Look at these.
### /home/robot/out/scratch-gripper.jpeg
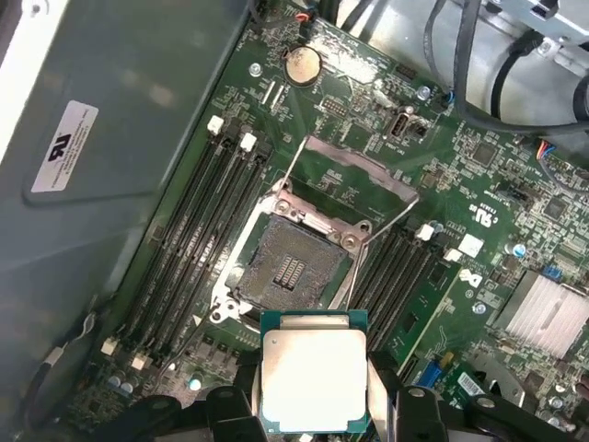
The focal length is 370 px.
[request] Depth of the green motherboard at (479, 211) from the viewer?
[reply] approx. 231mm
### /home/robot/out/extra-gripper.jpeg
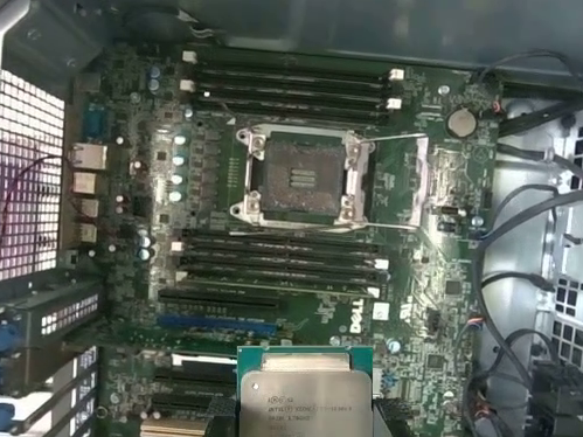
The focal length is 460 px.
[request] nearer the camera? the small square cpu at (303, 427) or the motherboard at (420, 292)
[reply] the small square cpu
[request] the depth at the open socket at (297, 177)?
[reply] approx. 350mm
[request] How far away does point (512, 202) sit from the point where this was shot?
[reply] approx. 372mm
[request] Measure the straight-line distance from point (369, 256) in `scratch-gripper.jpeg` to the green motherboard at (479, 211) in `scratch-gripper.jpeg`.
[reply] approx. 75mm
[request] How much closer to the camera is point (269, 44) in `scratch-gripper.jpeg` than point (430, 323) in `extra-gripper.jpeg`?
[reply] 141mm
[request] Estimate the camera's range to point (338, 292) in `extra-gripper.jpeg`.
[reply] approx. 352mm
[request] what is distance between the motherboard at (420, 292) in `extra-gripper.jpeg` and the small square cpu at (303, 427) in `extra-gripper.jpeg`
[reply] approx. 233mm
